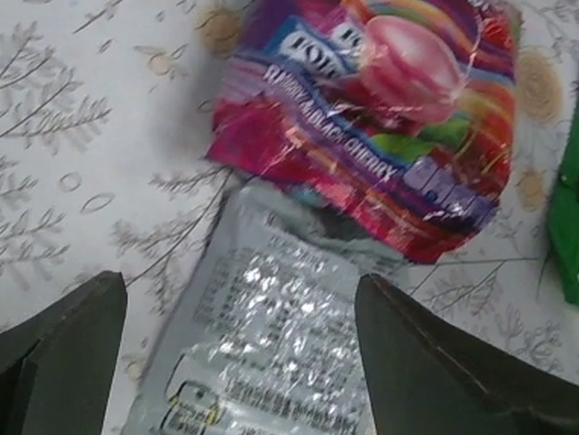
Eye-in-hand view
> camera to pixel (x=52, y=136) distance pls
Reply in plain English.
Roughly 193 millimeters from the viewpoint.
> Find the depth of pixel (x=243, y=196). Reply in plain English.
Its depth is about 214 millimeters.
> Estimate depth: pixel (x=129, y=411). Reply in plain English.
Depth: 194 millimeters.
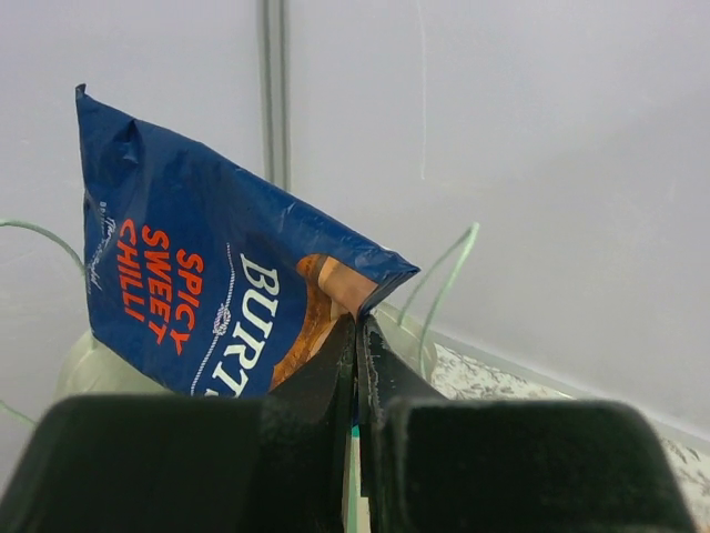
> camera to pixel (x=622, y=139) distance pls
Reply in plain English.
Roughly 449 millimeters from the viewpoint.
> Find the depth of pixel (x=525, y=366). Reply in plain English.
Its depth is about 637 millimeters.
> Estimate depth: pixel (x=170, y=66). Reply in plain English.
Depth: 474 millimeters.
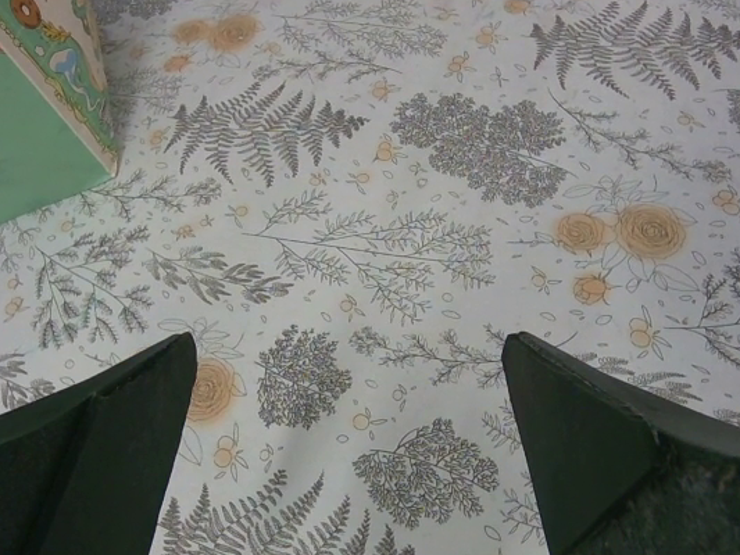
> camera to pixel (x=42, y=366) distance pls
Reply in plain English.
Roughly 344 millimeters from the viewpoint.
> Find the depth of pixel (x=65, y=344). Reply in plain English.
Its depth is about 350 millimeters.
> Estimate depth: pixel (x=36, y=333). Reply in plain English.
Depth: 356 millimeters.
